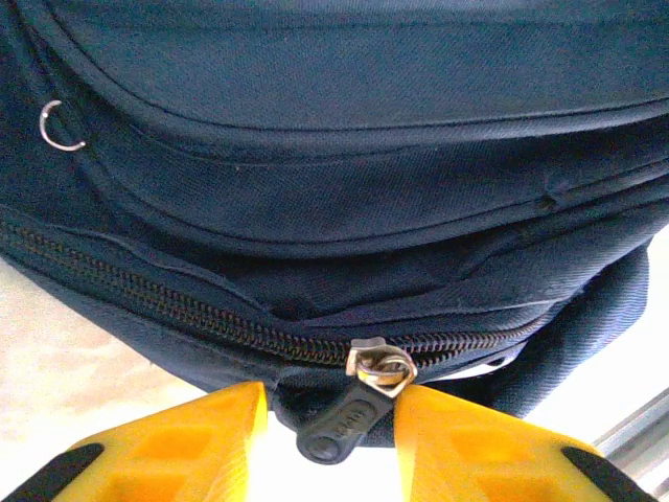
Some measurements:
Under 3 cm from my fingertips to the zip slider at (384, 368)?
Yes
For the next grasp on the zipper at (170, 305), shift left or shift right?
Left
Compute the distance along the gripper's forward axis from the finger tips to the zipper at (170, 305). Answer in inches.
0.4 in
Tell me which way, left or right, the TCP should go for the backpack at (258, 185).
Left
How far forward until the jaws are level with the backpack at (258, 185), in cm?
4.0 cm
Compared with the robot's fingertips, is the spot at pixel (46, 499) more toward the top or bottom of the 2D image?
Bottom
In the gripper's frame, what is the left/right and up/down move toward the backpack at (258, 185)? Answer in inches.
Left by 0.8 in / up by 1.5 in
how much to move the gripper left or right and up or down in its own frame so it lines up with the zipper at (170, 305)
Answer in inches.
Left by 1.4 in / up by 0.8 in
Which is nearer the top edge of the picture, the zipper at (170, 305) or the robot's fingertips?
The zipper at (170, 305)
